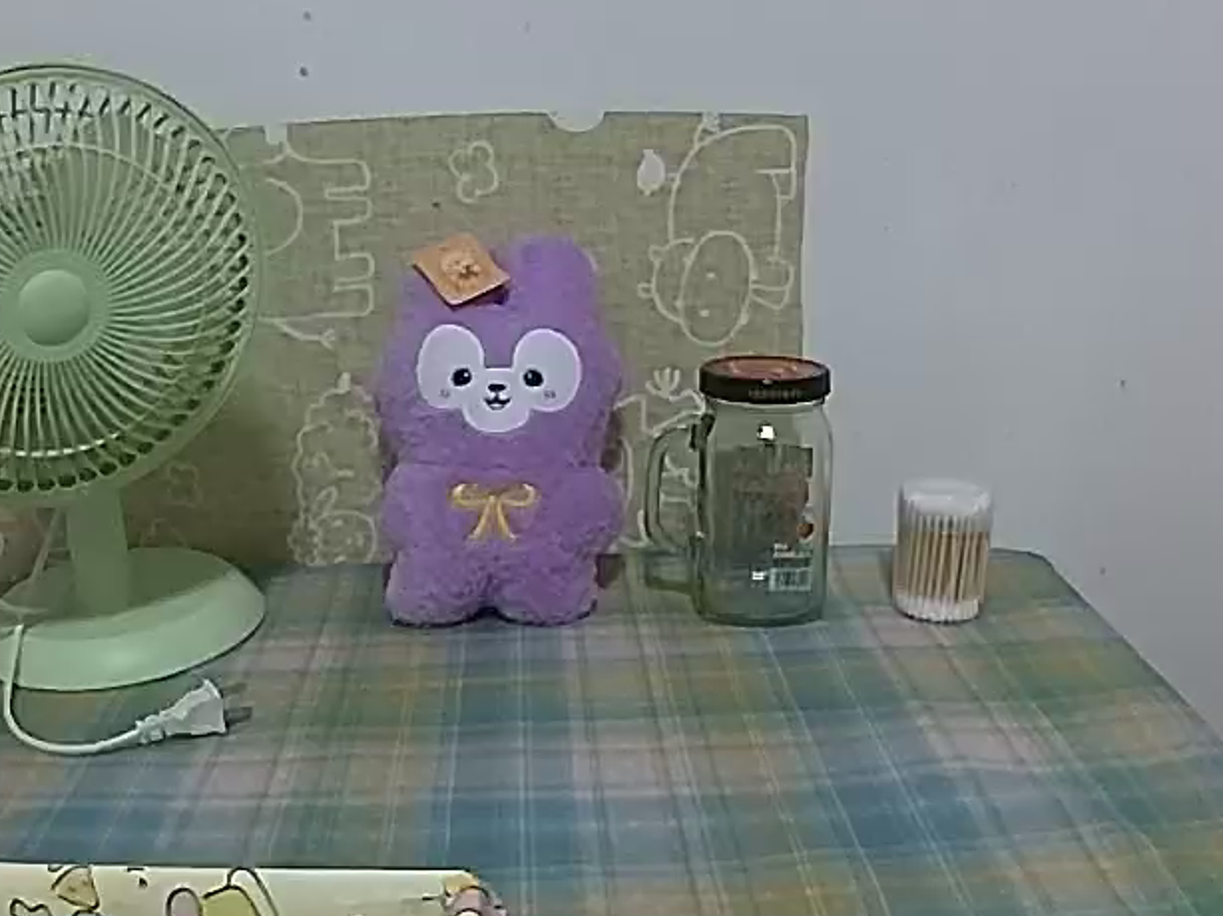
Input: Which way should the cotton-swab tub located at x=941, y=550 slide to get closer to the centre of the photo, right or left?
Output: Left.
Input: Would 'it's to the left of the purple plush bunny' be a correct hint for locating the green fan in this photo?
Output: Yes.
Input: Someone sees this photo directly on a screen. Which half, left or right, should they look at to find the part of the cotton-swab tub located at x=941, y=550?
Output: Right.
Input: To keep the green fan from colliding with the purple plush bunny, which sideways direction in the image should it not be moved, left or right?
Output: Right.
